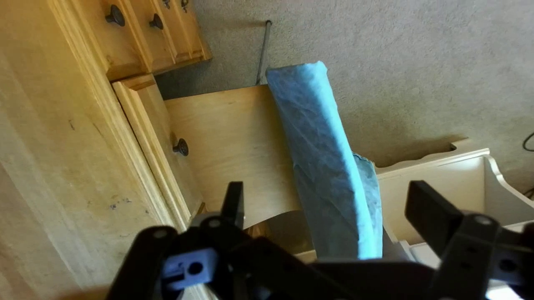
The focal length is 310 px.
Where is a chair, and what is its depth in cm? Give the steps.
Pixel: (234, 141)
Opposite edges: (216, 92), (255, 223)
Span in pixels = sqrt((255 - 216)**2 + (223 - 92)**2) = 137 px
True span ~ 37.6 cm
Distance from the camera = focal length * true span / span in pixels = 310 * 37.6 / 137 = 85.1 cm
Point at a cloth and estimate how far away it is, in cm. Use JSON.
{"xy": [319, 137], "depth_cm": 41.3}
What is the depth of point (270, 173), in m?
0.812
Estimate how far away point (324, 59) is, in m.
1.075
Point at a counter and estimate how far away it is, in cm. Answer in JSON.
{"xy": [62, 104], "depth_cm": 39.7}
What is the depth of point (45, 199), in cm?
44.7
